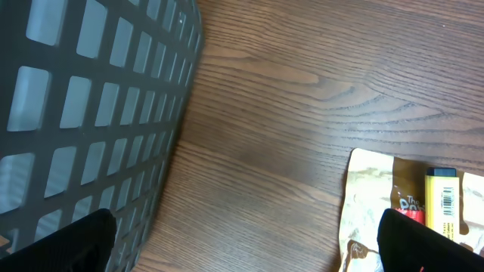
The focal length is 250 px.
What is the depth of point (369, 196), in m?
0.256
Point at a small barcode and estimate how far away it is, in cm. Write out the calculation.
Location: (448, 193)
Edge pixels: (448, 187), (448, 215)
Apparent size = 215 - 187 = 28 px
True size ≈ 2.5 cm
Depth = focal length · true size / apparent size = 250 · 2.5 / 28 = 22.3 cm
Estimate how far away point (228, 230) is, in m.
0.305
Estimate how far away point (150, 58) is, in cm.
17.3
